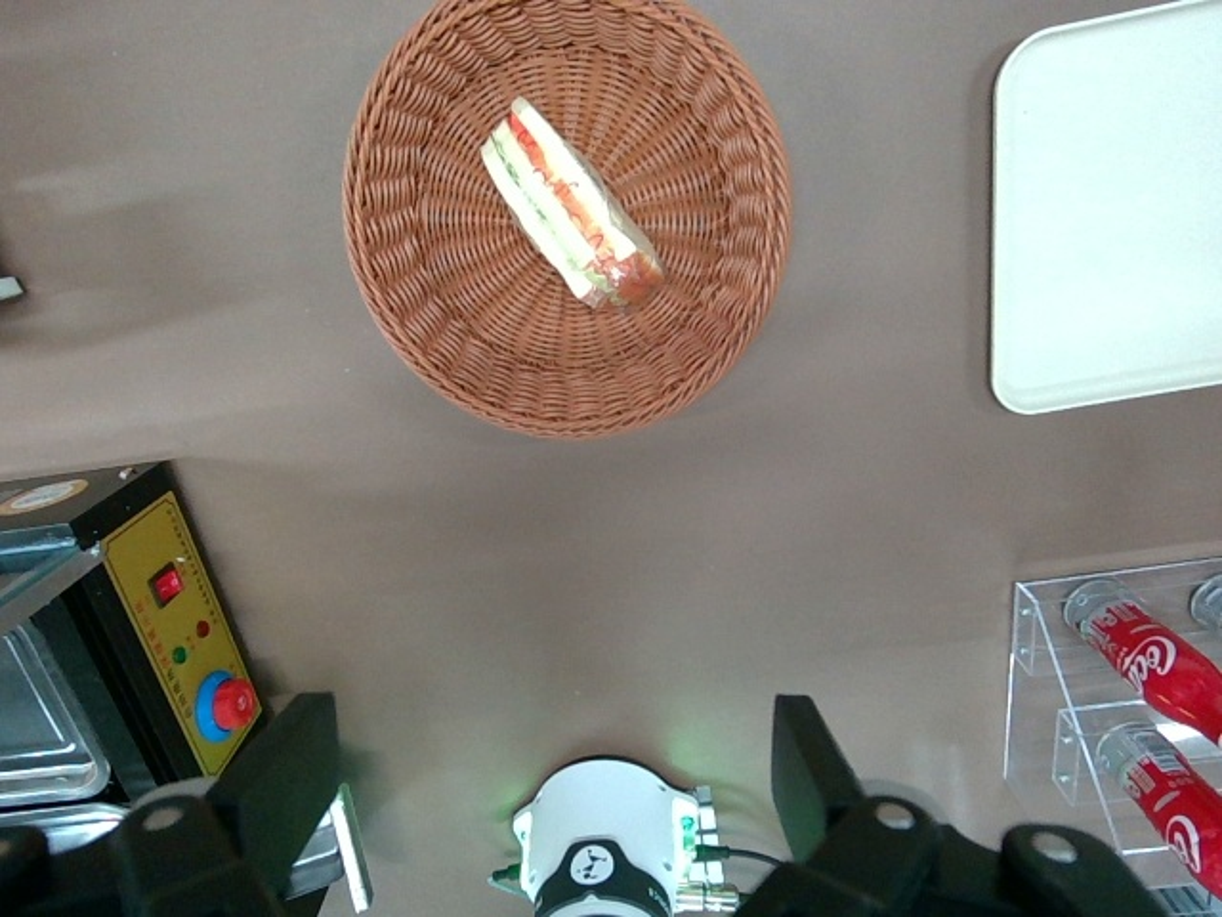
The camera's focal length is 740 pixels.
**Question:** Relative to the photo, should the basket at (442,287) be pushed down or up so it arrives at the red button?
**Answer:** down

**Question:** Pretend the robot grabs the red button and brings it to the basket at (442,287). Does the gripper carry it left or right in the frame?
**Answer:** right

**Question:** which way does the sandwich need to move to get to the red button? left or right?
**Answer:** left

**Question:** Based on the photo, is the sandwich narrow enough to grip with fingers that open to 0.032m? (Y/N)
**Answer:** N

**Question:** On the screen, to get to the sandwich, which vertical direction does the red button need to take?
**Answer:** up

